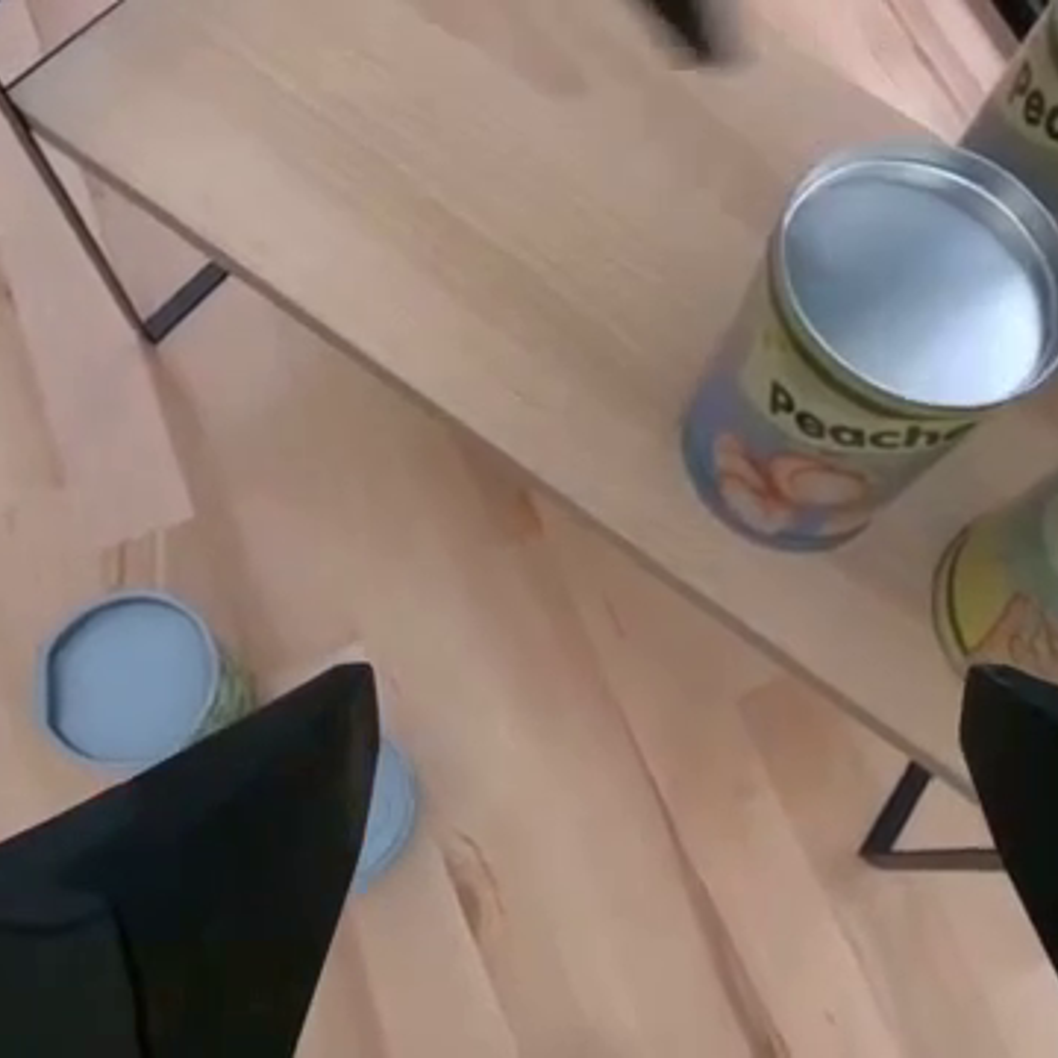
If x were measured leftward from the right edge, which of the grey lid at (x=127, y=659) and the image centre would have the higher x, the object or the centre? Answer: the object
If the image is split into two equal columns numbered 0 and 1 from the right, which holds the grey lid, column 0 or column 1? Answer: column 1
